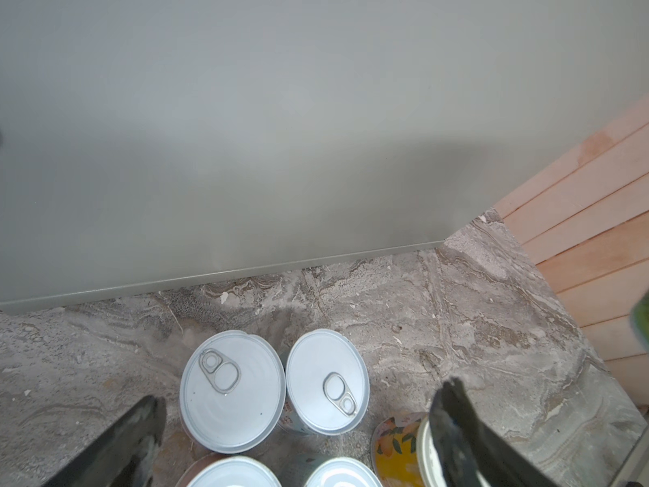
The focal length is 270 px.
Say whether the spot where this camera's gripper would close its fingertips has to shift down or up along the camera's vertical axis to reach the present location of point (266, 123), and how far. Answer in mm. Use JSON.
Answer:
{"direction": "up", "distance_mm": 114}

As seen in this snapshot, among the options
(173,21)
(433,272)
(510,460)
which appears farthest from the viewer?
(433,272)

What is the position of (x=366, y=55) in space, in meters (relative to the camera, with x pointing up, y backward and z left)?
(0.086, -0.140, -0.020)

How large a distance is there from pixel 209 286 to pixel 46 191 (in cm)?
16.8

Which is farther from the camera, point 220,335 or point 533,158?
point 533,158

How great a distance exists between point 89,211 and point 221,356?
0.404 ft

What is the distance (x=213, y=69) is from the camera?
4.47 inches

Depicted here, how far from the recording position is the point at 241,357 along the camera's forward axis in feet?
0.654

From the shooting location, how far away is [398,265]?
16.66 inches

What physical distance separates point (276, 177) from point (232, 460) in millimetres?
174

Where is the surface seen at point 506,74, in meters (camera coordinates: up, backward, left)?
(0.102, -0.195, -0.116)

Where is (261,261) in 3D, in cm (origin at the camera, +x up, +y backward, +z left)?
(-1.8, -28.5, 6.8)

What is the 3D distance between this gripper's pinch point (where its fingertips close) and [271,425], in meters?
0.119

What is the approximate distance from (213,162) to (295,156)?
2.05 inches

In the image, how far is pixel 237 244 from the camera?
9.37 inches

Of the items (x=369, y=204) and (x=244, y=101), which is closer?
(x=244, y=101)

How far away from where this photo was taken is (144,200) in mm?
155

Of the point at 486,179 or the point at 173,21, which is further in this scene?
the point at 486,179

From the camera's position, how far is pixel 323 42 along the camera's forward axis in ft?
0.411

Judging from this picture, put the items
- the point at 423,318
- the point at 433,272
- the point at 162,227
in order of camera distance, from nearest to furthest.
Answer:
the point at 162,227
the point at 423,318
the point at 433,272

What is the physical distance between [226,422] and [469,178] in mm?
307

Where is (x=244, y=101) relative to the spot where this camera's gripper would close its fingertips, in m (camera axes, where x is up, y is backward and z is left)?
(0.118, -0.040, 0.028)

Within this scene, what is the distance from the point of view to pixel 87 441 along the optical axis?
0.583ft

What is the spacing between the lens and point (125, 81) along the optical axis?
0.103m

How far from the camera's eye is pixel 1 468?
15.2 centimetres

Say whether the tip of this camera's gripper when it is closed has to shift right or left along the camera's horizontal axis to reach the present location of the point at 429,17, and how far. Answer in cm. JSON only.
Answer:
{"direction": "right", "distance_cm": 6.0}

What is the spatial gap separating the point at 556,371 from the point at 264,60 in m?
0.577
